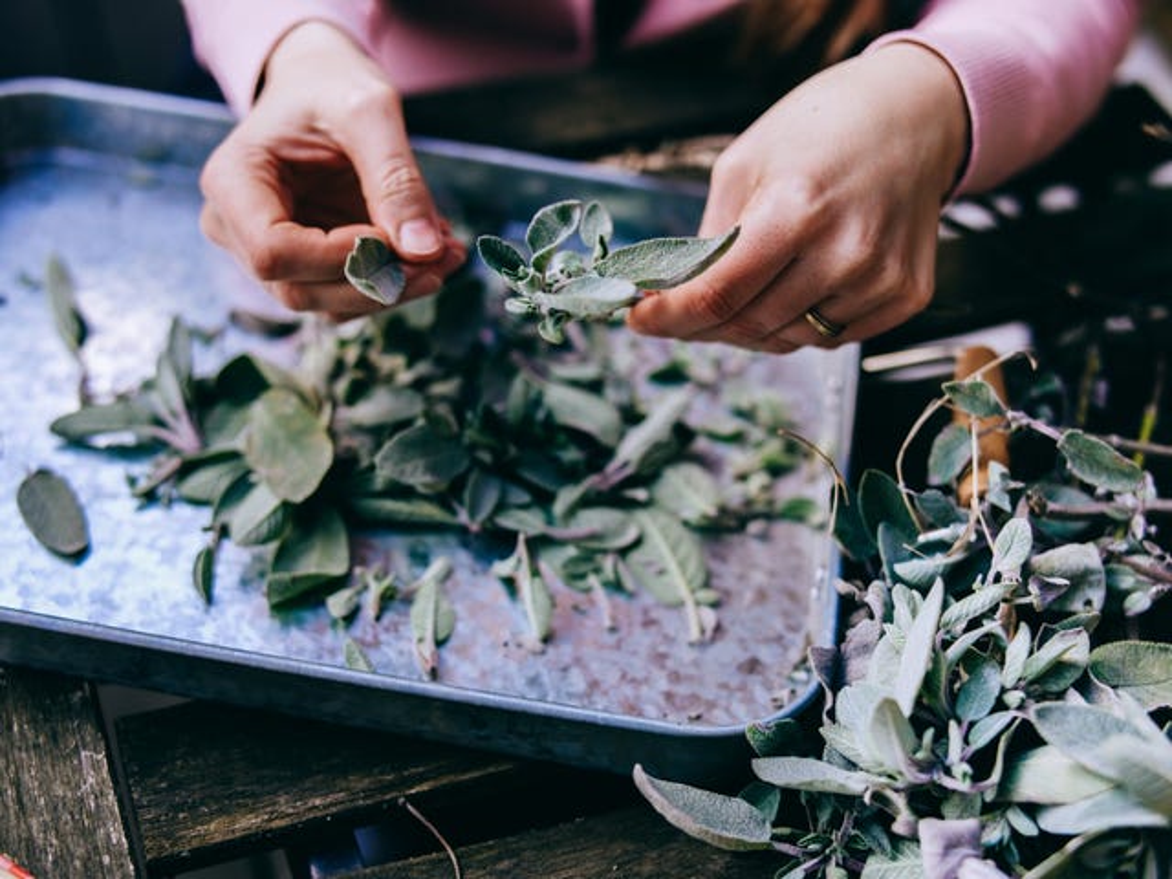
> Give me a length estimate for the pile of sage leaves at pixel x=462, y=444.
I make the pile of sage leaves at pixel x=462, y=444 about 25.0 centimetres.
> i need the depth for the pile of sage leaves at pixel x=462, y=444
About 56.7 centimetres.
